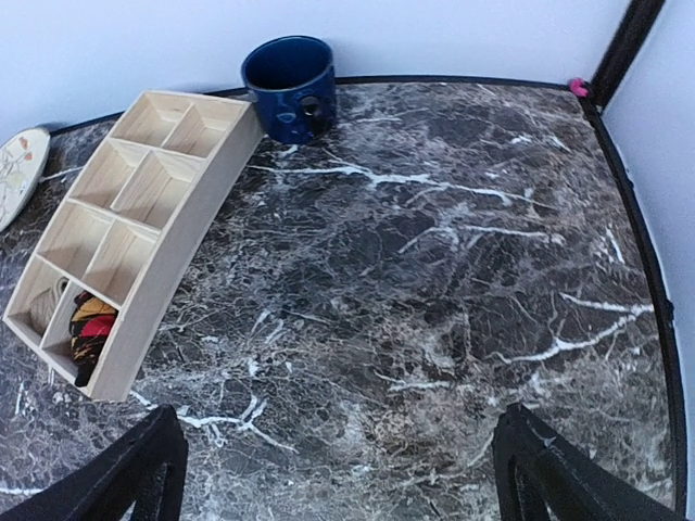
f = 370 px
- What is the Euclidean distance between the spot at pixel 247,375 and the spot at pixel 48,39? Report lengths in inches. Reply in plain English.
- Around 18.6 in, point to point.
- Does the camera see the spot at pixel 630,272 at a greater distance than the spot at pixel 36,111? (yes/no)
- no
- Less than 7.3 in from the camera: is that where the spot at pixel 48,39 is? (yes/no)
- no
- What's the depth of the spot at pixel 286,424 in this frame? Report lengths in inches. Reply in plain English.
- 10.8 in, roughly.
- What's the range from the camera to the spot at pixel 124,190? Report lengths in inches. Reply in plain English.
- Its depth is about 12.4 in.
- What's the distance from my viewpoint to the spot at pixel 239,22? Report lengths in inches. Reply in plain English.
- 13.6 in from the camera.
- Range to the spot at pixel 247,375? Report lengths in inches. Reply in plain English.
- Around 11.5 in.
